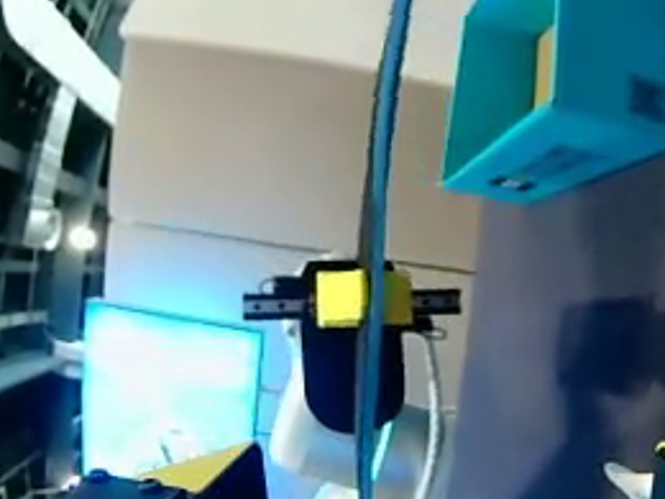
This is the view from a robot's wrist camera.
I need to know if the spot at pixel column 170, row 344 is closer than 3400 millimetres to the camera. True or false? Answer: true
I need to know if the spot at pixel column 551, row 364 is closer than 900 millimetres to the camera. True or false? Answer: true
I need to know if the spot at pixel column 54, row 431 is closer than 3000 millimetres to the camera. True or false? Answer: false
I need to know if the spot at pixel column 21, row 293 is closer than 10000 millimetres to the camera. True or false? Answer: true
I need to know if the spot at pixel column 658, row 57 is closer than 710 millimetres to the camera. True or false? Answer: true
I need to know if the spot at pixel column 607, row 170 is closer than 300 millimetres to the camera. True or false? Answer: false
